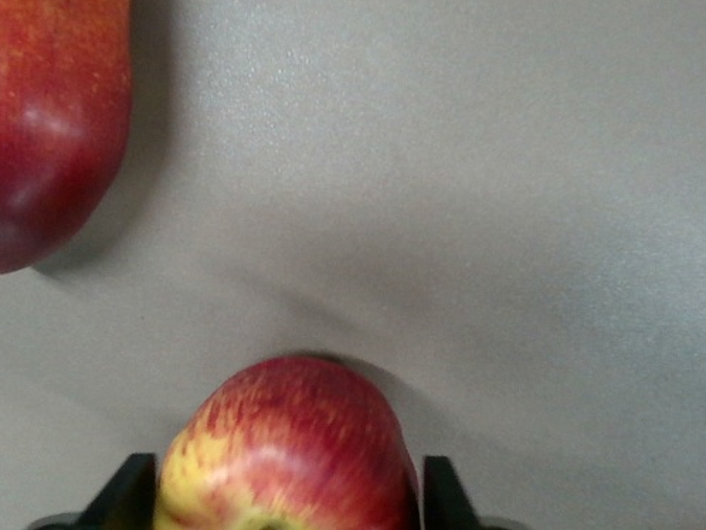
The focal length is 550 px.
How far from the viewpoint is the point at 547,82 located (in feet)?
0.541

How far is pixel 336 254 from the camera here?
0.176 metres

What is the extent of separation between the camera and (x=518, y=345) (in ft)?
0.586

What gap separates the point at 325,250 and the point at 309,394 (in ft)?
0.173

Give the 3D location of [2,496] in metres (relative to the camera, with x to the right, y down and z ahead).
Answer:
(-0.133, 0.088, 0.196)

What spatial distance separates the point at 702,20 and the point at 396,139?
90 millimetres

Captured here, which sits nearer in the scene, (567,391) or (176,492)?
(176,492)

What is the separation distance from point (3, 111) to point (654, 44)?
0.172 m

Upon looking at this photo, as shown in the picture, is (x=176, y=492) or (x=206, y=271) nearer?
(x=176, y=492)

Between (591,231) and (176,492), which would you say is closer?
(176,492)

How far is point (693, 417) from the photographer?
180mm

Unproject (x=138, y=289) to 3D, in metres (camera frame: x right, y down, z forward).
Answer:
(-0.072, 0.008, 0.180)

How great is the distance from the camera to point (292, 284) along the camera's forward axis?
0.178 meters

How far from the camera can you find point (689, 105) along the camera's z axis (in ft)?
0.537

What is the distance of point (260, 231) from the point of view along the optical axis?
176mm

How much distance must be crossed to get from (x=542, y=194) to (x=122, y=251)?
0.135m

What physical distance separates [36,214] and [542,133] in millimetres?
142

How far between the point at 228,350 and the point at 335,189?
0.065 meters

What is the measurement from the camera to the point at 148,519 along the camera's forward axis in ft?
0.464

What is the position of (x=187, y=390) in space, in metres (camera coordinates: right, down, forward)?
(-0.057, 0.043, 0.186)

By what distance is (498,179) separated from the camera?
170 millimetres
